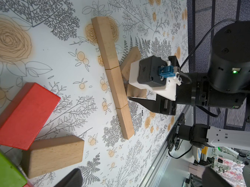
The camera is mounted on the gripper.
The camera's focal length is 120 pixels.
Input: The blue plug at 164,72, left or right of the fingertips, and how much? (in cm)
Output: Right 3.0 centimeters
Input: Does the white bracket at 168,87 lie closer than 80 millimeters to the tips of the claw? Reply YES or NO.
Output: NO
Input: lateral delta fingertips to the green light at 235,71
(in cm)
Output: Right 11.0 centimeters
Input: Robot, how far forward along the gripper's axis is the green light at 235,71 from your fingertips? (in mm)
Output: 81 millimeters
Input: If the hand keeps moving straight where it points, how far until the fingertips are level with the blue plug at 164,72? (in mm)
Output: 90 millimeters
